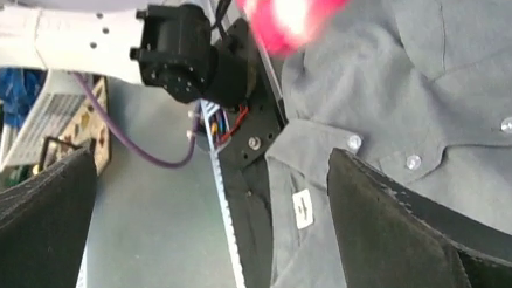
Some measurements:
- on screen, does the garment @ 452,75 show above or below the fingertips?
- above
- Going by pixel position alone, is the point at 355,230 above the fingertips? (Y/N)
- N
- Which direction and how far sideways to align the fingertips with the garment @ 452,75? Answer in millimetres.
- 176 mm to the right
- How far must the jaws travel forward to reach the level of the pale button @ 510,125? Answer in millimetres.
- 101 mm
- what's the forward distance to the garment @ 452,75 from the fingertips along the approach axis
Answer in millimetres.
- 149 mm
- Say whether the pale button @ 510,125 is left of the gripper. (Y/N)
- N
